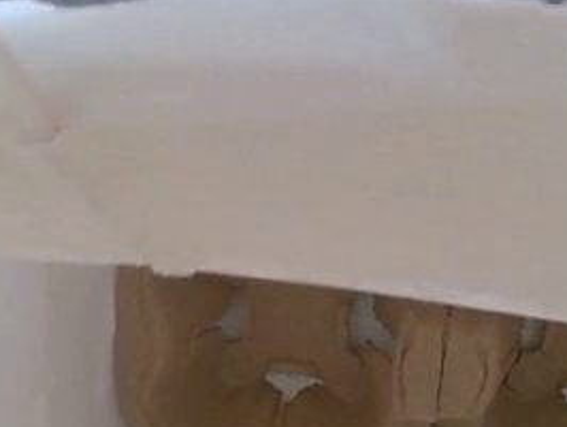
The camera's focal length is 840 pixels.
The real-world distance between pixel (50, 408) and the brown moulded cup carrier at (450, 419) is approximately 128 mm.
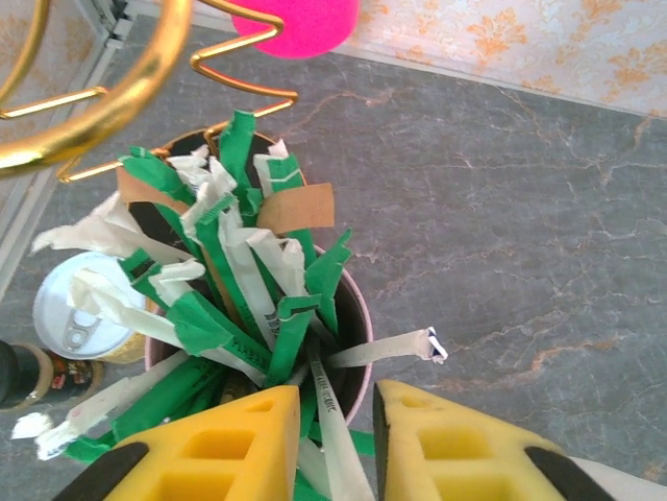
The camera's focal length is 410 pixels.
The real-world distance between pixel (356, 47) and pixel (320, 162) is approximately 151 mm.
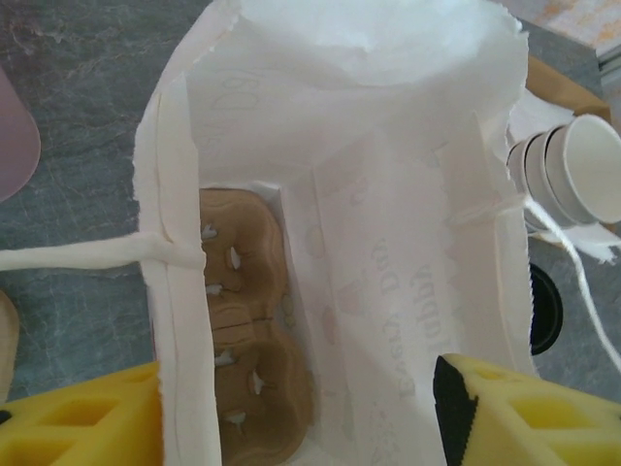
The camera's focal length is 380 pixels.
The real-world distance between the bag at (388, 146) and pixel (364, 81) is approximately 41 mm.
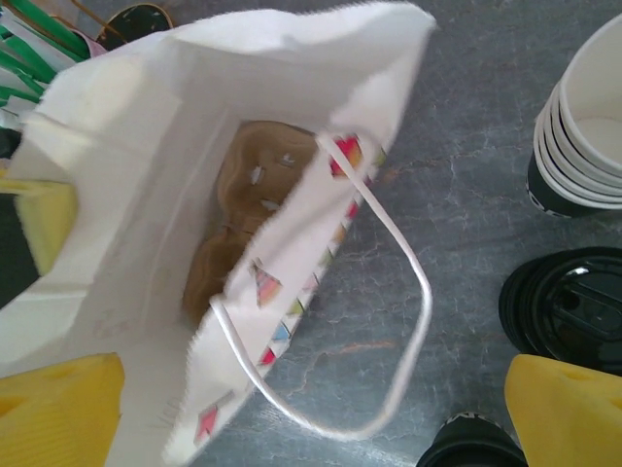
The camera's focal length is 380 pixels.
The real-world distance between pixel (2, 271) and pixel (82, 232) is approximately 50 mm.
